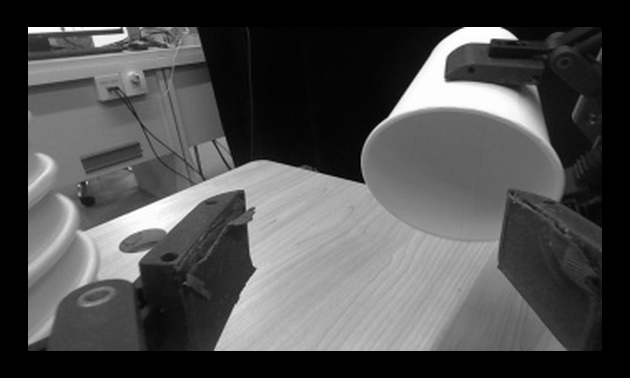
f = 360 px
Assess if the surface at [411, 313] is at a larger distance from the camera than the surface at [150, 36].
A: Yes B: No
B: No
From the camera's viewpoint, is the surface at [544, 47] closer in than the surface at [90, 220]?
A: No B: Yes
B: Yes
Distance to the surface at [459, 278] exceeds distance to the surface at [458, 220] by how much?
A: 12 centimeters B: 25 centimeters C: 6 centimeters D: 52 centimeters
A: 12 centimeters
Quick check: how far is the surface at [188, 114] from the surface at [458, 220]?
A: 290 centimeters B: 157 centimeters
B: 157 centimeters
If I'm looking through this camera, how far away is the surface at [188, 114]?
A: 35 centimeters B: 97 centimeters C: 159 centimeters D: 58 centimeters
C: 159 centimeters
